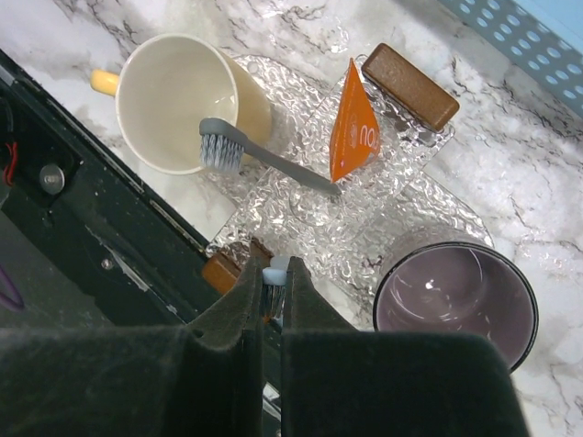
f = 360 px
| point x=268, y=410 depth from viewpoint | 0.343 meters |
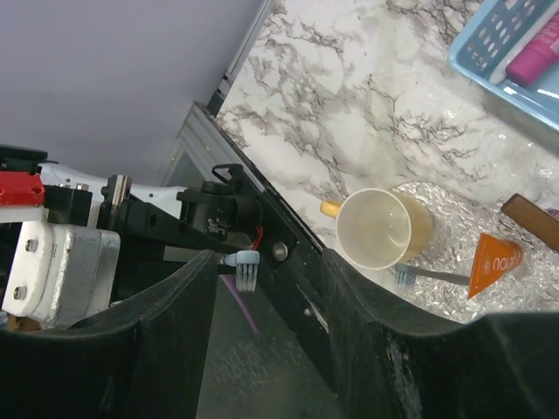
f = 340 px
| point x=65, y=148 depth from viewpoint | 0.621 meters |
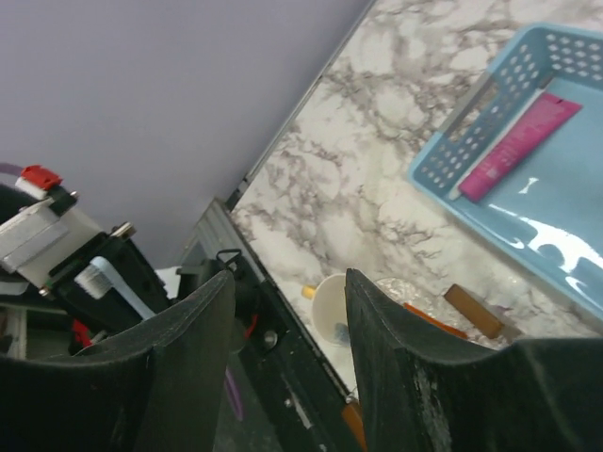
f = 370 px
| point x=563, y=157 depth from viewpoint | 0.402 meters |
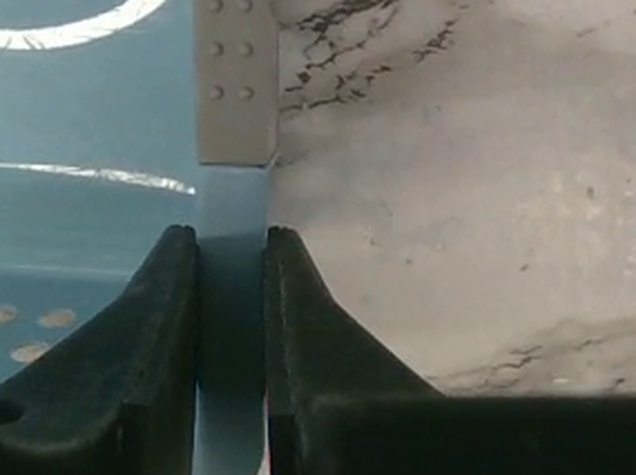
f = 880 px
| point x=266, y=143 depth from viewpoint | 0.127 meters |
